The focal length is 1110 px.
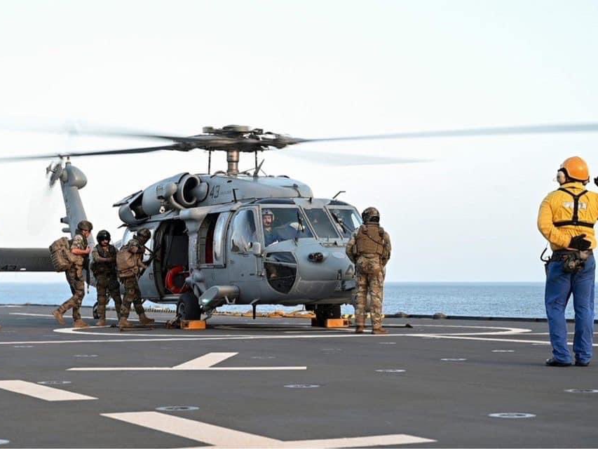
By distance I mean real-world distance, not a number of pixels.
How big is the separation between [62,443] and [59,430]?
475mm

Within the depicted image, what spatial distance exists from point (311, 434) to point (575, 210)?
5.25 meters

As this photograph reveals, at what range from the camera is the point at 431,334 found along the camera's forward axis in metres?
16.6

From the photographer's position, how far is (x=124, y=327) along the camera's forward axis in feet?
61.0

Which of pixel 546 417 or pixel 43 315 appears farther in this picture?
pixel 43 315

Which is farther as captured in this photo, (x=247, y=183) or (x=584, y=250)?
(x=247, y=183)

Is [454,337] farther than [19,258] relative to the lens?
No

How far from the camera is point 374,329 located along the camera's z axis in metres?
16.7

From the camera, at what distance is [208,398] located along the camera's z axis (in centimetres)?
780

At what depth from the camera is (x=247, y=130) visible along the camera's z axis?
20.0m

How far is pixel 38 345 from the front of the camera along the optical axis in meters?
14.1

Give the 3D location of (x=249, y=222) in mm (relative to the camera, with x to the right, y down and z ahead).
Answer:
(-832, -42, 18857)

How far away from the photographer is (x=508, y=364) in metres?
10.7

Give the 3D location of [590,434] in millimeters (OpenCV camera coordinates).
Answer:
(1549, 1115, 5916)

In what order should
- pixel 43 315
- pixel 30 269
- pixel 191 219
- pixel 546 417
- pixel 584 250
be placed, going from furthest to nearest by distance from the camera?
pixel 30 269, pixel 43 315, pixel 191 219, pixel 584 250, pixel 546 417

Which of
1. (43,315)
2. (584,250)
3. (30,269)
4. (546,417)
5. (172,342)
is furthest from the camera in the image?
(30,269)

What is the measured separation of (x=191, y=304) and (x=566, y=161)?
10.4 m

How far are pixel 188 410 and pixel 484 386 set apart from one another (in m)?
2.58

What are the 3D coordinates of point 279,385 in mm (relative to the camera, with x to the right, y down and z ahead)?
(-153, 1253, 8664)

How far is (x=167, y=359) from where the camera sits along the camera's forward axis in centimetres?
1156

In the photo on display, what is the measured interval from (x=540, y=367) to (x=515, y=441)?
15.7 feet

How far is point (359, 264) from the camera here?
1711cm

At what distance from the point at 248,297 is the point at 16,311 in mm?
13454
